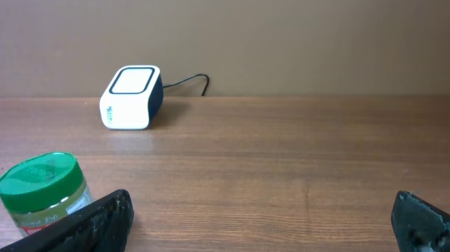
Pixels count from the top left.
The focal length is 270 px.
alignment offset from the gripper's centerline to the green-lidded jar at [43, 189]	21 cm left; 10 cm down
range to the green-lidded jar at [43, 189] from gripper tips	26 cm
